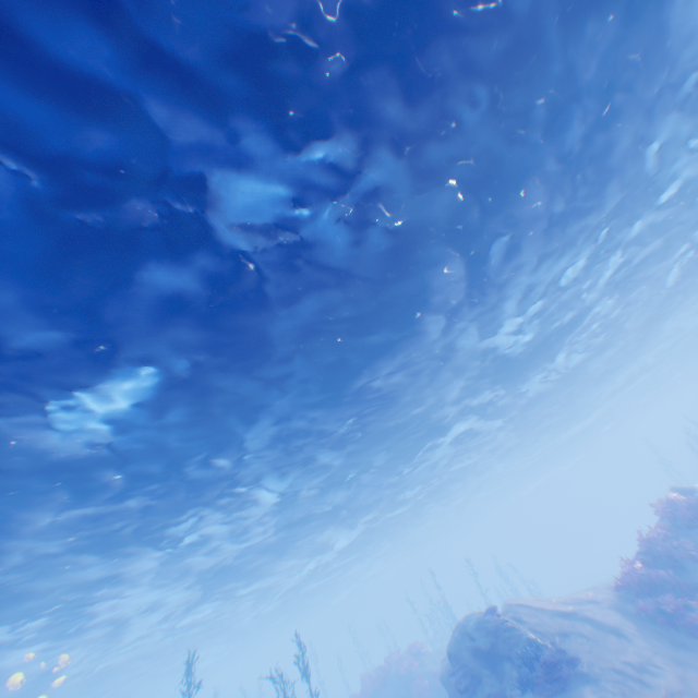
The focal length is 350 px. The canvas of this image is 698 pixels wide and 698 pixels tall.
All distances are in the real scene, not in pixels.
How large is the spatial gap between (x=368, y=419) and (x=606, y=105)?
1321 cm

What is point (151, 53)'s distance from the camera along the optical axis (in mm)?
4961

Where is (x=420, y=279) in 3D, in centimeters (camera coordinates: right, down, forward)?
(222, -215, 1084)

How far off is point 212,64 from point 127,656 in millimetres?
37372

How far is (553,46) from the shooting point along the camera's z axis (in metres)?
7.45

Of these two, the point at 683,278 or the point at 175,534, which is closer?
the point at 175,534

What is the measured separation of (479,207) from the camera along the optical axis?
978 cm

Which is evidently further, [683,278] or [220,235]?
[683,278]

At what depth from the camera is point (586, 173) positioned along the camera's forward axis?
35.2 feet

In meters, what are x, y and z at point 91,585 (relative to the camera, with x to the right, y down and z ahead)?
(-11.53, 10.56, 15.60)

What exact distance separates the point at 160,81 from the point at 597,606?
19.3 meters

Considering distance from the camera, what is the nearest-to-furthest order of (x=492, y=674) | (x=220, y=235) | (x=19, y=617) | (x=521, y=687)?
(x=220, y=235) < (x=521, y=687) < (x=492, y=674) < (x=19, y=617)

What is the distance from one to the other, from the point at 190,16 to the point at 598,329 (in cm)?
2379

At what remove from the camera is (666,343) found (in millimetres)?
31016

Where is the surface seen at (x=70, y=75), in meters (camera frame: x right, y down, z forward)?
(-3.81, -3.74, 4.78)

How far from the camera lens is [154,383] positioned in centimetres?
914

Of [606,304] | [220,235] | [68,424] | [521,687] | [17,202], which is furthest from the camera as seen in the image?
[606,304]

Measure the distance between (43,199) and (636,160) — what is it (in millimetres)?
15793

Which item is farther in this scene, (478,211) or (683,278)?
(683,278)

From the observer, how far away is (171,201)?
251 inches

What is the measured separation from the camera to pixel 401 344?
12.9 metres

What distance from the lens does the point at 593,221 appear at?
1273 centimetres

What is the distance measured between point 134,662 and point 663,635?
120 ft
